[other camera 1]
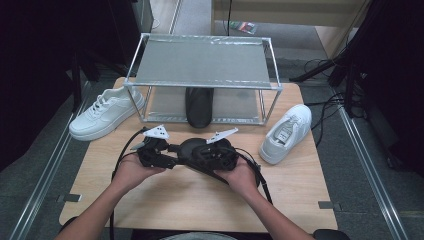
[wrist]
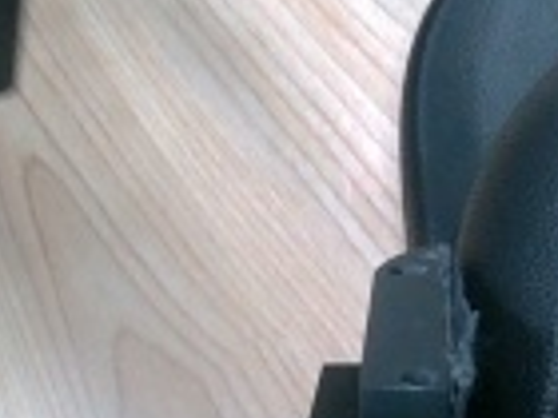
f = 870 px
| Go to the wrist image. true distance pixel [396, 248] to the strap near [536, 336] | 8.9 centimetres |
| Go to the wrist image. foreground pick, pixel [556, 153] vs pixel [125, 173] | Pixel [556, 153] |
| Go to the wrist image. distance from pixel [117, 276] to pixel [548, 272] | 13.1 centimetres |
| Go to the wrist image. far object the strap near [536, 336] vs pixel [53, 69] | Pixel [53, 69] |
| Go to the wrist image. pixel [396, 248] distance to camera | 17.1 centimetres |
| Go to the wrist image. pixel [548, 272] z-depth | 8.4 centimetres |
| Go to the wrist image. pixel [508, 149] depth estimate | 9.2 centimetres |
